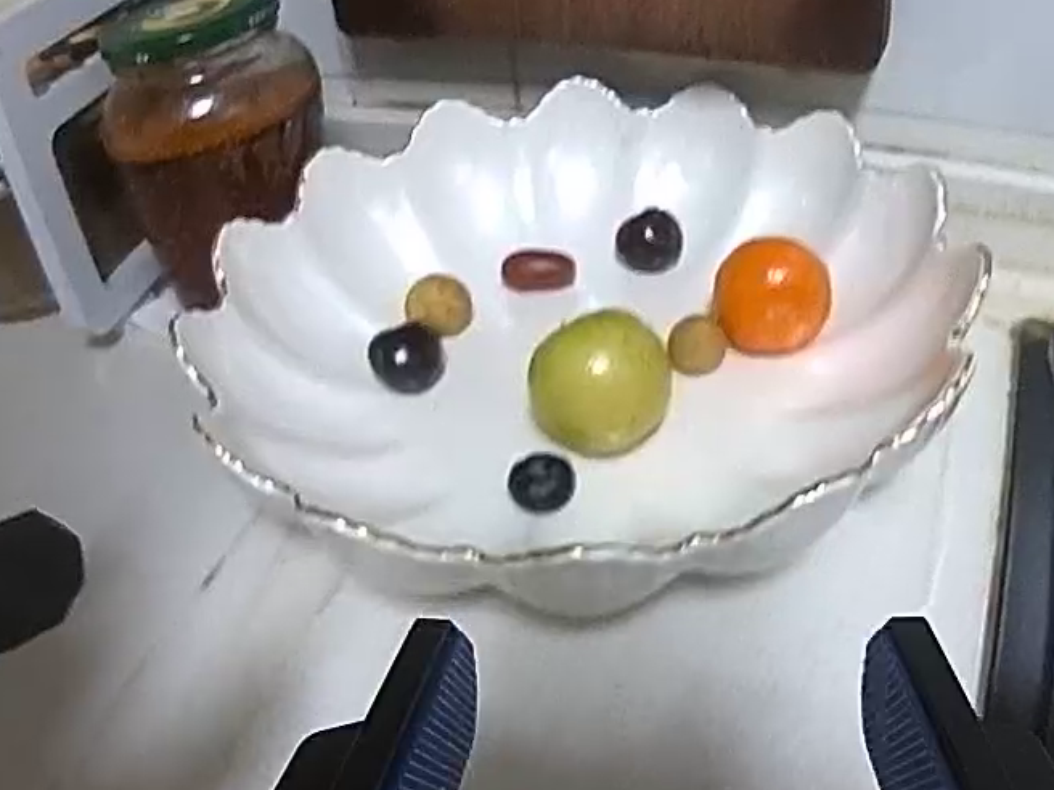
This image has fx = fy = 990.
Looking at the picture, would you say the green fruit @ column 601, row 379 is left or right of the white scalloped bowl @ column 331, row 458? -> Right
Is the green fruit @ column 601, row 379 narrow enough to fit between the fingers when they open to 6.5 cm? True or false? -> True
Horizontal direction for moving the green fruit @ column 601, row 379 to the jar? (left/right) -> Left
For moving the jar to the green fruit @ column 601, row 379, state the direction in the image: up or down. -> Down
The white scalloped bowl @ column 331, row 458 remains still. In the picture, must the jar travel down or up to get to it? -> Down
